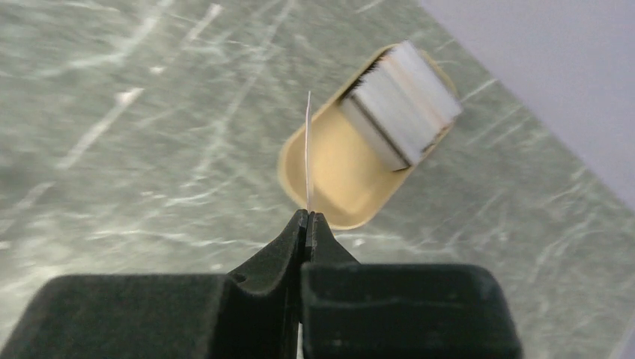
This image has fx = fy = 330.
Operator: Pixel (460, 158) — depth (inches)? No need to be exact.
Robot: 14 in
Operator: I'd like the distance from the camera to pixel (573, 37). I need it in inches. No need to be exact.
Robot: 11 in
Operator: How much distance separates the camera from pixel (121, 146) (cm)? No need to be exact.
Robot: 30 cm
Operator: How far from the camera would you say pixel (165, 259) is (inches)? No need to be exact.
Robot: 12 in
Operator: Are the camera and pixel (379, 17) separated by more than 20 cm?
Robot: Yes
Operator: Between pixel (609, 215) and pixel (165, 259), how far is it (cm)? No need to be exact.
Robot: 52 cm
